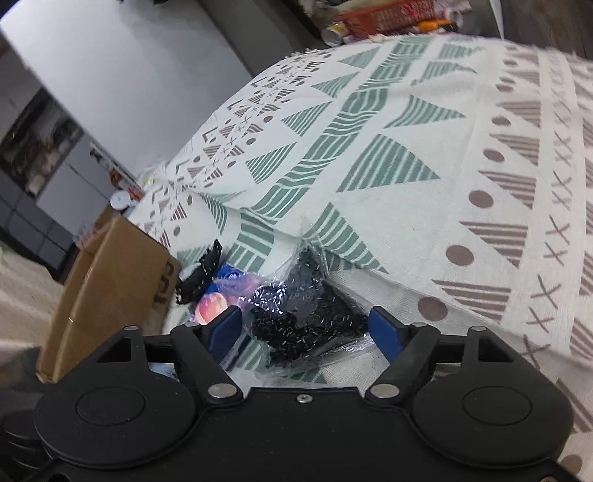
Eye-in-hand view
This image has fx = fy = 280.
Operator: Does point column 284, row 165 fall at a range of less than 14cm from the camera?
Robot: no
Operator: Does point column 361, row 249 fall at a range of less than 30cm from the camera?
Robot: yes
Operator: Does point column 194, row 99 fall at a range of less than 50cm from the camera?
Robot: no
Operator: Does point column 214, row 247 fall at a range of less than 10cm from the camera?
Robot: no
Operator: Does point column 367, row 62 fall at a range of less than 10cm from the camera?
Robot: no
Operator: Does point column 97, row 109 fall at a range of less than 200cm from the camera?
Robot: yes
